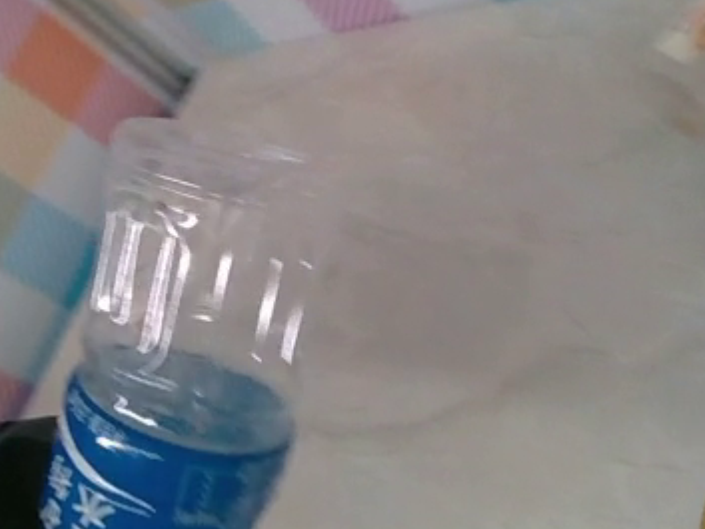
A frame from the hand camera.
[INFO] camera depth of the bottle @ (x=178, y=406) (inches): 7.7
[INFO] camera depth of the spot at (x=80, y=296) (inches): 33.0
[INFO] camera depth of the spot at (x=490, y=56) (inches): 22.8
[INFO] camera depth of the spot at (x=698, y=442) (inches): 14.8
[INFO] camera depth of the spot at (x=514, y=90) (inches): 21.6
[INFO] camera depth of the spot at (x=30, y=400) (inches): 29.1
